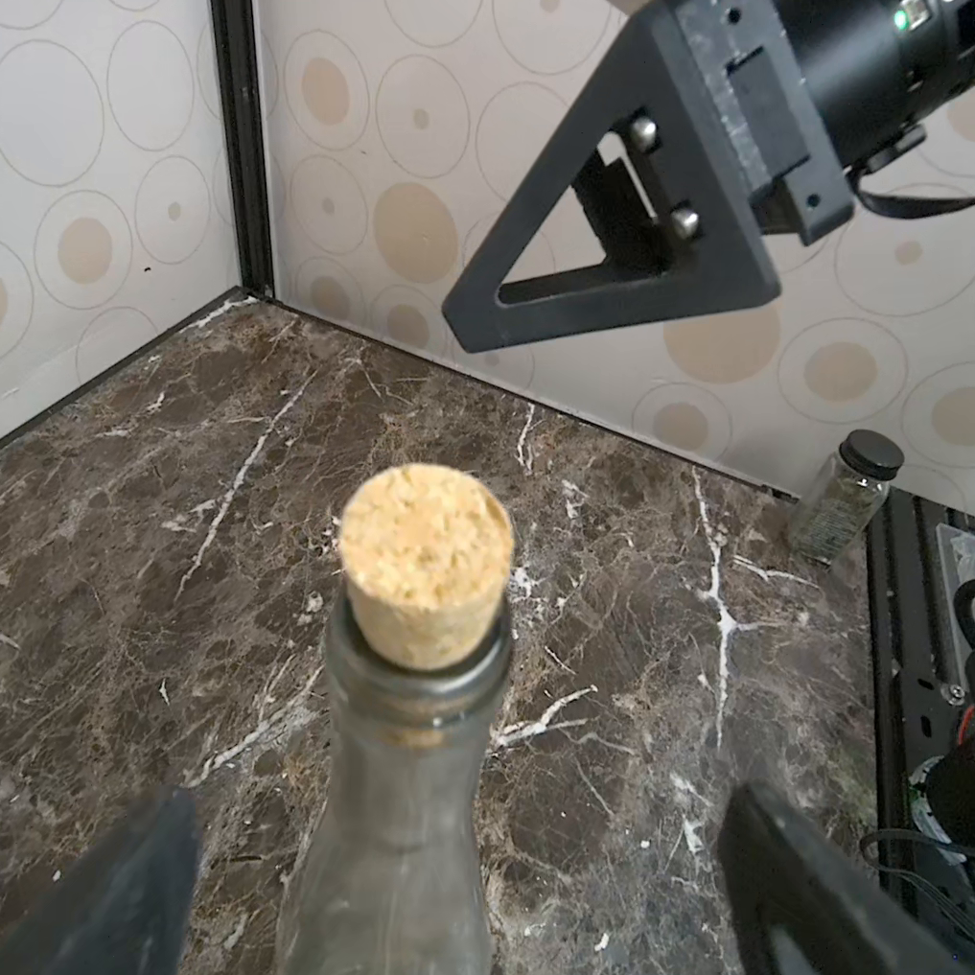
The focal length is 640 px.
Euclidean distance, fingertips → the cork at (x=429, y=540) (mm)? Tell me briefly. -> Measured from the fingertips, the cork at (x=429, y=540) is 42 mm away.
